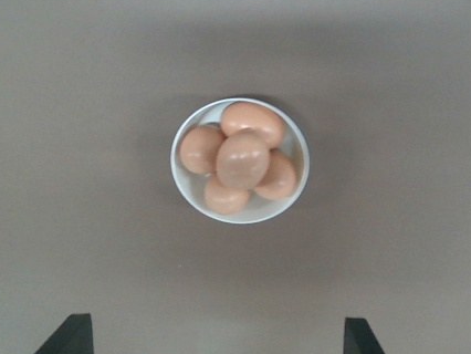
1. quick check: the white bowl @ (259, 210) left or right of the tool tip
I'm going with right.
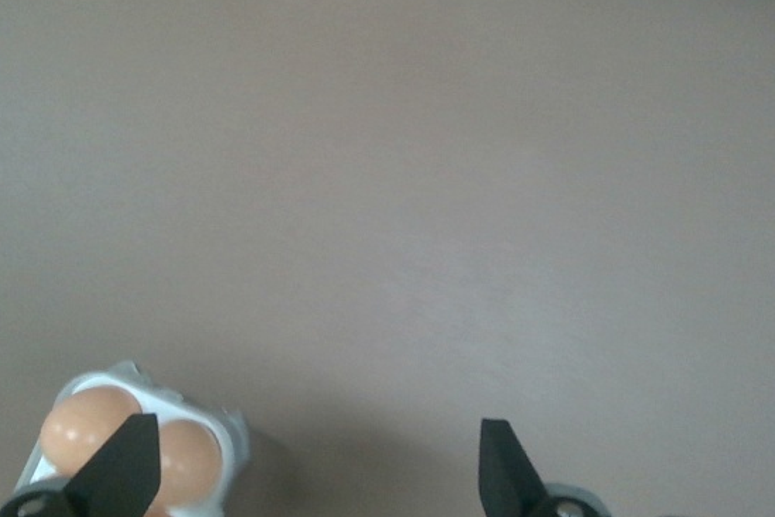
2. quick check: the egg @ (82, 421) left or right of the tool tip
I'm going with left.
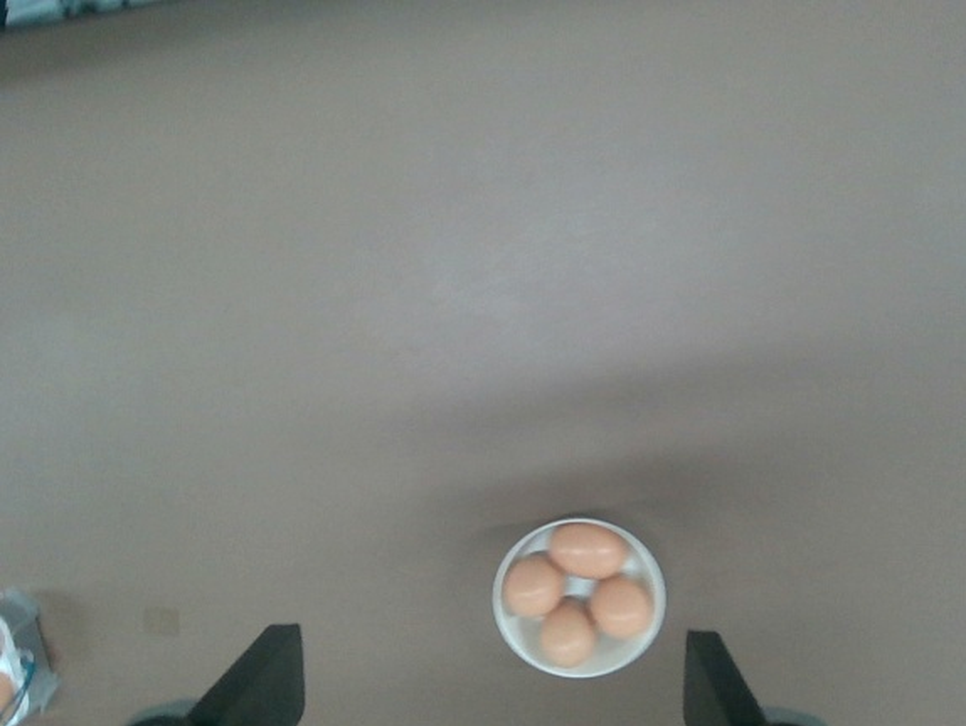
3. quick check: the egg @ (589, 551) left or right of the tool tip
I'm going with right.
